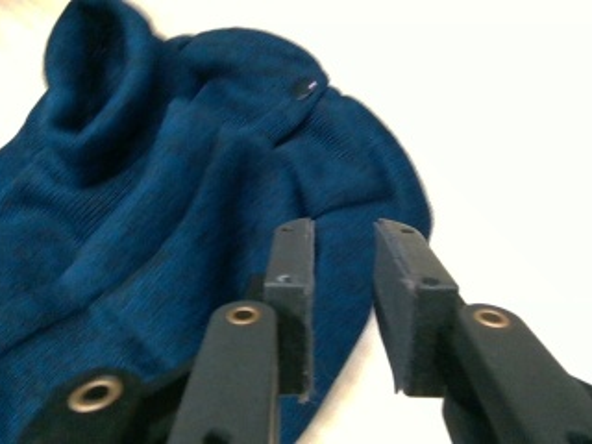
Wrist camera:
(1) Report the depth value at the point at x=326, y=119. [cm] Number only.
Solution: 18.5
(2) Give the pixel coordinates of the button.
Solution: x=306, y=89
